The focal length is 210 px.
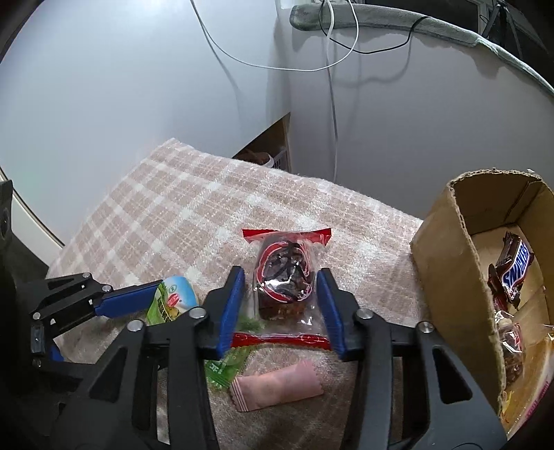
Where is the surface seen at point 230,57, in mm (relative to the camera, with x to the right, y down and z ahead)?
(-95, -316, 324)

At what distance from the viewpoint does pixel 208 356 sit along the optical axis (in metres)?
0.062

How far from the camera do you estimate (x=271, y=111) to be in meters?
0.509

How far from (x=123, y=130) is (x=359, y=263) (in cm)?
32.9

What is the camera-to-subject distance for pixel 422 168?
17.97 inches

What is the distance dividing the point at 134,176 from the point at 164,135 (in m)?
0.098

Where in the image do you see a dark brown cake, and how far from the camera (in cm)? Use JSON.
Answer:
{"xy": [283, 287], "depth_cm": 9.2}

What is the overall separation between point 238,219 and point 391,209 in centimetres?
12.3

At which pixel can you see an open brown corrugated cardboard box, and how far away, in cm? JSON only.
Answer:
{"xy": [446, 277], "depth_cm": 7.8}

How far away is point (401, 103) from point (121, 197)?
0.560 m

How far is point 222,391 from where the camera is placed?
3.47 inches

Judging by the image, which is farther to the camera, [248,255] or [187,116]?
[187,116]

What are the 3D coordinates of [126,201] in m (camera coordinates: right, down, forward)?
(-0.179, -0.020, 0.205)

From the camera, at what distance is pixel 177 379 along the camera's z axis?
4.3cm

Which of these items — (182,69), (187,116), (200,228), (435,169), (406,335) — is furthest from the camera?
(435,169)

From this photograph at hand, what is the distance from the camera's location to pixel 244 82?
0.388 meters

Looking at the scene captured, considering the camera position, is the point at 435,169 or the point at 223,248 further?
the point at 435,169

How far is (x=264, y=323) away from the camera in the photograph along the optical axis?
0.101 meters

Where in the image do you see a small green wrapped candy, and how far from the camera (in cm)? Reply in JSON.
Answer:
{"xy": [221, 369], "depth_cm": 9.5}

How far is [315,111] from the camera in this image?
0.535 m

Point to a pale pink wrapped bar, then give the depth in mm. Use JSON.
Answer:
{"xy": [277, 388], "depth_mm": 86}
